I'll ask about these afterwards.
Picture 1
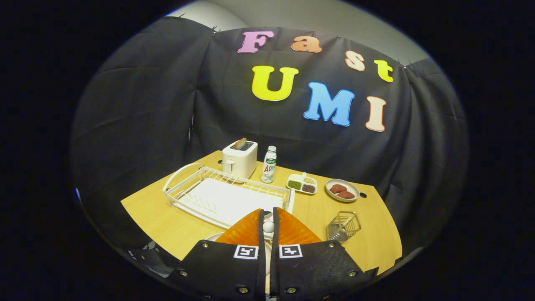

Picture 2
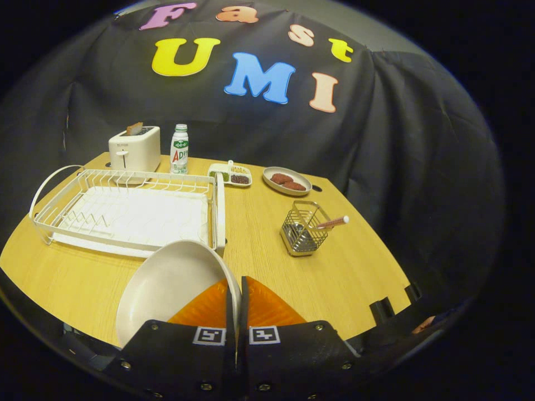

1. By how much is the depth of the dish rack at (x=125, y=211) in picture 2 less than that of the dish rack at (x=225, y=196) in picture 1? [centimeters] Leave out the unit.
16.2
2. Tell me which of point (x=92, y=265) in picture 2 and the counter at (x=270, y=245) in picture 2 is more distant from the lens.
counter at (x=270, y=245) in picture 2
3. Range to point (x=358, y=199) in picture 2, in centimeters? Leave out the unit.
107.4
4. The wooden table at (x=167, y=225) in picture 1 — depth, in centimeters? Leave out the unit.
28.5
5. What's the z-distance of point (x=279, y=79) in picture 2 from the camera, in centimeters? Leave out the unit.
74.8
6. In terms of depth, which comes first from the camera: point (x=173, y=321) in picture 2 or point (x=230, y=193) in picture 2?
point (x=173, y=321) in picture 2
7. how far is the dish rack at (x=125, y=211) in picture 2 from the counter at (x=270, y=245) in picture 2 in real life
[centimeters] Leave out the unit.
34.3
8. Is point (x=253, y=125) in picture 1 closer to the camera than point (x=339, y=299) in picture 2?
No.
